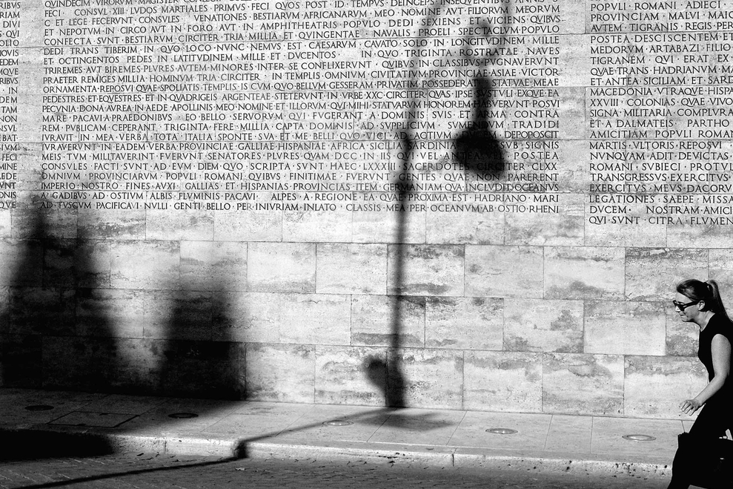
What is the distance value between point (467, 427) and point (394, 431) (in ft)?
2.44

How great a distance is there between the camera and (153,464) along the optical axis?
32.7 feet

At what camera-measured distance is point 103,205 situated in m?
13.0

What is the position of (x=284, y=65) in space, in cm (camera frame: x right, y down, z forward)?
(-86, -187, 1274)

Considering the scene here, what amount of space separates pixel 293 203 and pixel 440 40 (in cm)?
224

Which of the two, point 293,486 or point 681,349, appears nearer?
point 293,486

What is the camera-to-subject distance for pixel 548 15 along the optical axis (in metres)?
12.4

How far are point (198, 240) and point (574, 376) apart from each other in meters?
4.06

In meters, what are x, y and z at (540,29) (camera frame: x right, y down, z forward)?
(1.74, -2.16, 12.41)

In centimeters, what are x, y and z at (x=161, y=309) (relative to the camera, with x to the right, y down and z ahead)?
(-218, 69, 1293)

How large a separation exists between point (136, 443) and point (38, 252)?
336cm

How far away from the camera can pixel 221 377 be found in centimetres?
1283

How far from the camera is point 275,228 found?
41.8 feet

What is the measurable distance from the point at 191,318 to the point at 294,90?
2628 mm

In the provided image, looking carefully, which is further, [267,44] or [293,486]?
[267,44]

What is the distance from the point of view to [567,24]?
40.6ft

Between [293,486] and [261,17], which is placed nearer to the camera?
[293,486]

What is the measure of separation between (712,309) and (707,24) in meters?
4.91

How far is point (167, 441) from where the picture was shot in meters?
10.5

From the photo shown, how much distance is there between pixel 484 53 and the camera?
490 inches

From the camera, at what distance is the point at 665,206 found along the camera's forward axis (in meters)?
12.2
